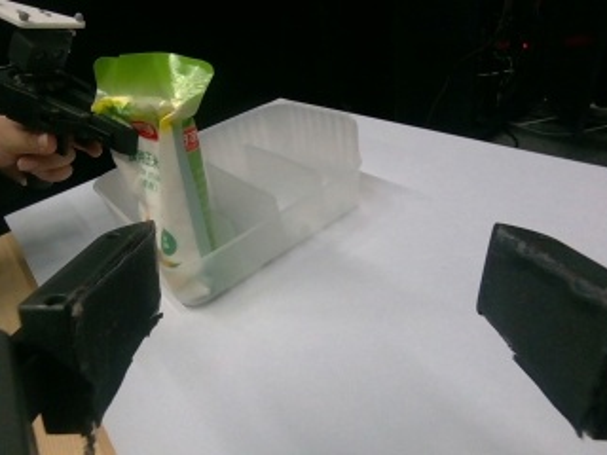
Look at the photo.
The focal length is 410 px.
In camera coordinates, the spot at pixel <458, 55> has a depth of 61.1 in.
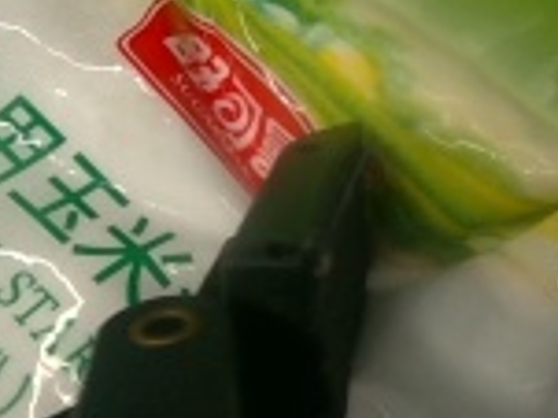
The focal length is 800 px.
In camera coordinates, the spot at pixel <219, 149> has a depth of 3.9 in.
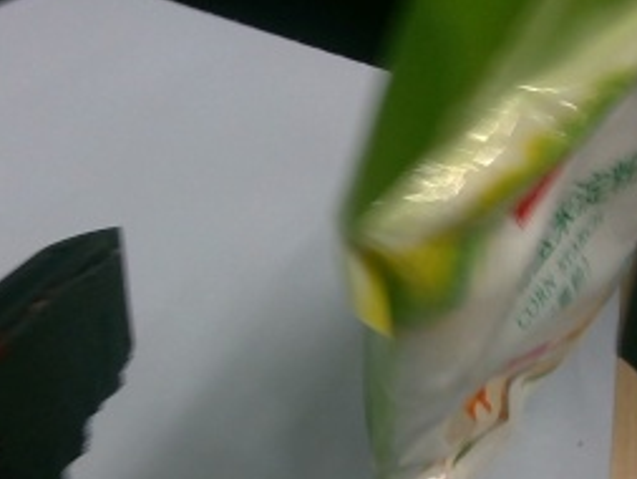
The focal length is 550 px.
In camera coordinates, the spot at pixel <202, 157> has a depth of 13.3 in.
